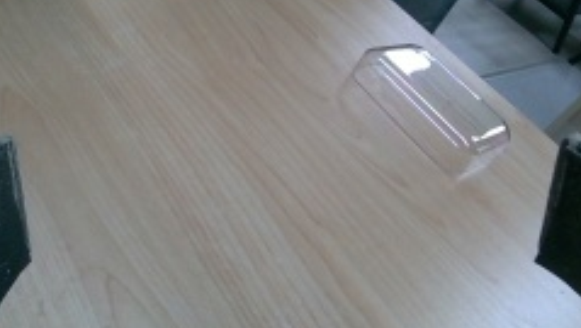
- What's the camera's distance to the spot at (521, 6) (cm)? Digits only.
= 342.2
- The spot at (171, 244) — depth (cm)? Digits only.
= 26.0
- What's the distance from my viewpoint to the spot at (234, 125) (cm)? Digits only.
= 34.4
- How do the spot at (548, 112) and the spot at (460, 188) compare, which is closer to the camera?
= spot at (460, 188)
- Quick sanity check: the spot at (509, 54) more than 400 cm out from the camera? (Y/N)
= N
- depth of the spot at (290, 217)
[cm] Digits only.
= 30.9
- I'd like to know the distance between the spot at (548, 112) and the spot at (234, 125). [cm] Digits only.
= 233.0
